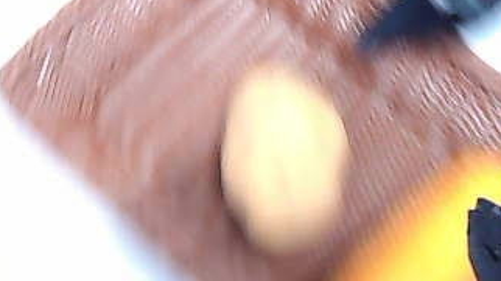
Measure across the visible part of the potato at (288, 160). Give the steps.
Actual span: about 7.9 cm
Edge pixels: (221, 151), (348, 169)
Span in pixels = sqrt((348 - 221)^2 + (169 - 151)^2) = 128 px
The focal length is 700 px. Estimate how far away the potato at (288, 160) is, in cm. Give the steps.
Distance = focal length * actual span / span in pixels = 700 * 7.9 / 128 = 43.2 cm
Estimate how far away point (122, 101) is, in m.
0.518
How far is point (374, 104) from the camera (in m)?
0.489
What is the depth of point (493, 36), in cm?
53.3
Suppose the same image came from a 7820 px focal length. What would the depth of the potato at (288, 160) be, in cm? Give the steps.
Distance = focal length * actual span / span in pixels = 7820 * 7.9 / 128 = 482.6 cm
